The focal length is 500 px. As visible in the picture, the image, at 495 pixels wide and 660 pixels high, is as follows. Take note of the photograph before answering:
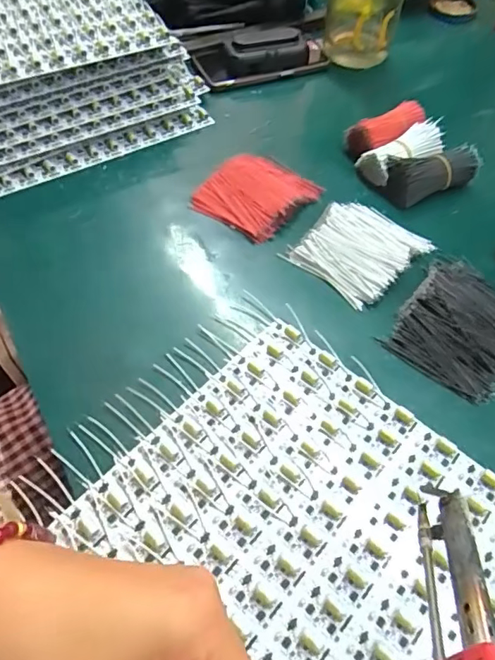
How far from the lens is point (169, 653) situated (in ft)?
0.57

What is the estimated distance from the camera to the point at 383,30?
610 mm

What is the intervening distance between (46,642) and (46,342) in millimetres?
265

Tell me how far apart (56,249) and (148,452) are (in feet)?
0.72

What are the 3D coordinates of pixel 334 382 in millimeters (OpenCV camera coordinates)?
(67, 40, 385)

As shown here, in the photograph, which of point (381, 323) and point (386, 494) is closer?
point (386, 494)

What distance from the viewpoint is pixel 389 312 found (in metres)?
0.42

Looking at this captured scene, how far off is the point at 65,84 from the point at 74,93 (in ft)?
0.04

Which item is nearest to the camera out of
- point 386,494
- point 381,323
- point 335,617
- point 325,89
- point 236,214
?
point 335,617

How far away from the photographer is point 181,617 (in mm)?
179

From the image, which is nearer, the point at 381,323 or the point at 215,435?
the point at 215,435

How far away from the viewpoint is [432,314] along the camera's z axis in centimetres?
41.4

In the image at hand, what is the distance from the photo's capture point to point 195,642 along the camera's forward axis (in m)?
0.18

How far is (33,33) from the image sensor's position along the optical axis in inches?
20.04

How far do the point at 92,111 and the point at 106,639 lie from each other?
487 millimetres

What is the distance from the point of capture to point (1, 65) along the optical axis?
47.4cm

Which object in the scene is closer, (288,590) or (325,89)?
(288,590)

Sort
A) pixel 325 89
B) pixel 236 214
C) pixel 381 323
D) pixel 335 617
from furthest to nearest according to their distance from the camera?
pixel 325 89 → pixel 236 214 → pixel 381 323 → pixel 335 617

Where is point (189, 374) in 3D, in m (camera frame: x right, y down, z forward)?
(-0.044, 0.033, 0.382)

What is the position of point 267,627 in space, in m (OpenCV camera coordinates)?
(0.012, 0.172, 0.291)

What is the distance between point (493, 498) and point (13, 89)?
1.750ft

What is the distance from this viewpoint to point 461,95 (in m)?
0.60

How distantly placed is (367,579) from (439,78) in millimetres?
576
